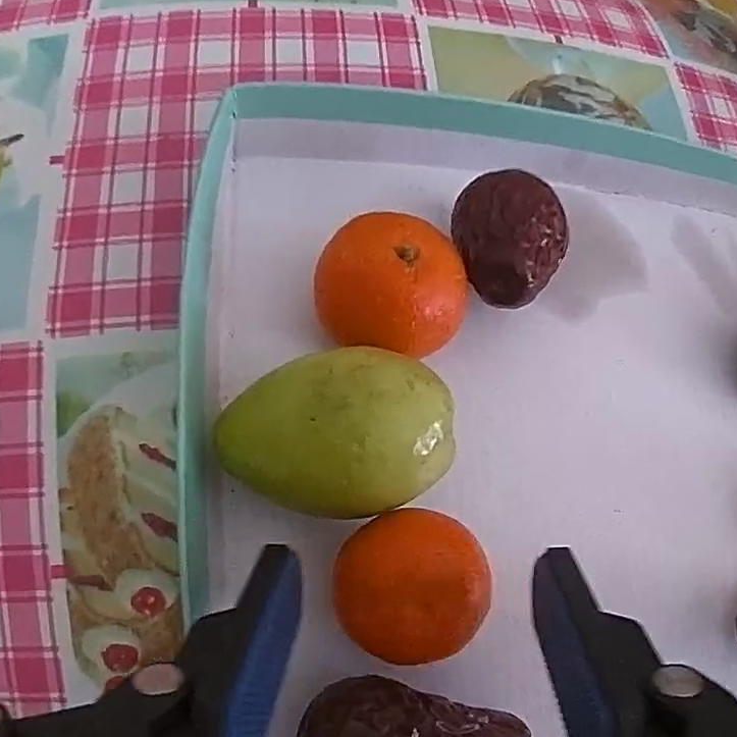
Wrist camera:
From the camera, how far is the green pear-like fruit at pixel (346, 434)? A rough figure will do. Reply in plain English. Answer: About 0.12 m.
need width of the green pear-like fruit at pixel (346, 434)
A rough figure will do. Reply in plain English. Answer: I'd say 0.03 m.
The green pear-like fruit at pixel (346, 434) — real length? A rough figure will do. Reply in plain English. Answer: It's 0.05 m long.
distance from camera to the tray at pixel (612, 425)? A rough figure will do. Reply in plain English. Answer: Somewhere near 0.18 m.
